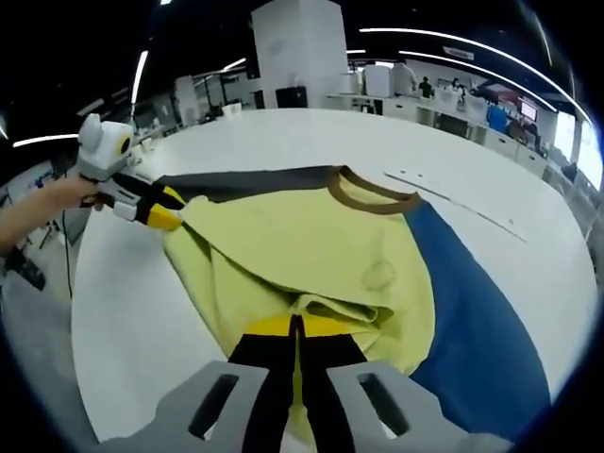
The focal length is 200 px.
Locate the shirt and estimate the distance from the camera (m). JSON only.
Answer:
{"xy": [311, 255], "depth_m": 0.193}

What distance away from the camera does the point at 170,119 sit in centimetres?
424.0

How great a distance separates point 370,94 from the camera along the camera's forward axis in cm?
178.6

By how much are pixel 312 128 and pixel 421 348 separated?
638 millimetres

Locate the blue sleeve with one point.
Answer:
[472,311]

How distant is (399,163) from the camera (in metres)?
0.344

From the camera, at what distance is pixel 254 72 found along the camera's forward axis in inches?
100.78

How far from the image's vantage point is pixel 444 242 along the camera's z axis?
7.04 inches

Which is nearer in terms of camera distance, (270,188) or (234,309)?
(234,309)

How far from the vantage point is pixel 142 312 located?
0.151 meters

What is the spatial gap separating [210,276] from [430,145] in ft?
1.932

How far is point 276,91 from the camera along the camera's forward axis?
7.312 feet

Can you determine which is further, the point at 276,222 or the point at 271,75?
the point at 271,75

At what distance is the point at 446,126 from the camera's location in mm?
1943

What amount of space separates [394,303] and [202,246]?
0.665 feet

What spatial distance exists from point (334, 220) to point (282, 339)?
0.169 metres

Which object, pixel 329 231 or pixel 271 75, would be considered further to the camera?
pixel 271 75

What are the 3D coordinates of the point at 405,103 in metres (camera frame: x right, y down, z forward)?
(1.113, -1.293, 1.563)

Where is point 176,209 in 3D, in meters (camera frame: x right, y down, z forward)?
(-0.182, -0.026, 0.257)
